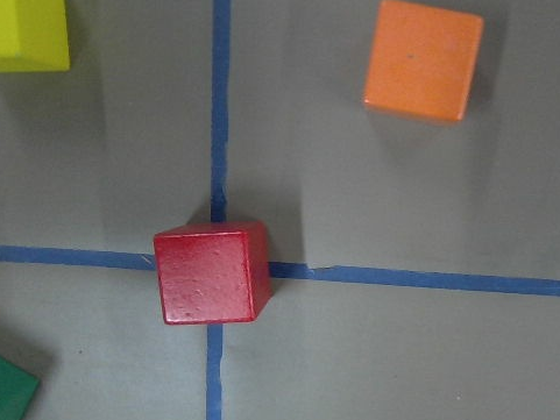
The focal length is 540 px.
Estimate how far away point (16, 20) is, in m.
0.261
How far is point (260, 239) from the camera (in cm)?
30.5
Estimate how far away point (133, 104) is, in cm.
31.0
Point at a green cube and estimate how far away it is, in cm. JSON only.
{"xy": [7, 386], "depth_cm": 32.6}
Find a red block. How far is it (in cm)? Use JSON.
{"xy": [212, 264], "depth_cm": 27.5}
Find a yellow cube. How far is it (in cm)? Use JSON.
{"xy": [22, 37], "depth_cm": 26.5}
